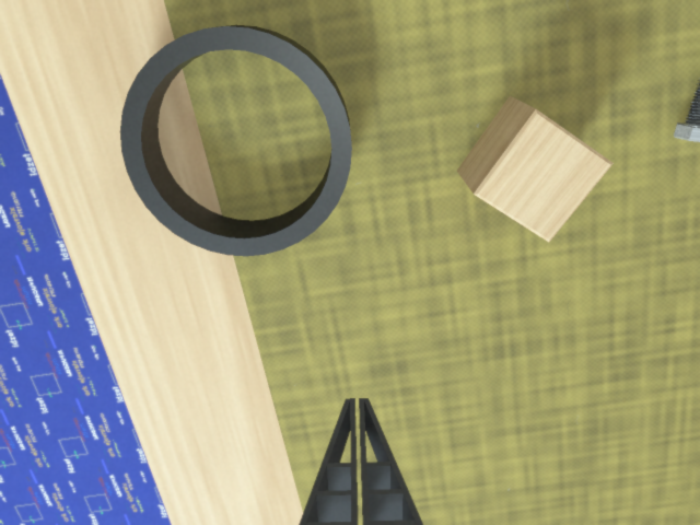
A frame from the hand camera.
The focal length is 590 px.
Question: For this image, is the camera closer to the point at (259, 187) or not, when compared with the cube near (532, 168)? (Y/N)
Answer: N

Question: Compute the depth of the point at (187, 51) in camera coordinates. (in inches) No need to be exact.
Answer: 9 inches

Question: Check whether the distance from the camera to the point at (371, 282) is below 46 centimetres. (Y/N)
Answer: Y

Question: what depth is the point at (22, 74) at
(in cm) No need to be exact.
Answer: 25 centimetres

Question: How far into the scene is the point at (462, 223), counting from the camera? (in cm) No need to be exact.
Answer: 27 centimetres

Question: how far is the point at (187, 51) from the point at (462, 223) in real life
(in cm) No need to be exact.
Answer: 14 centimetres

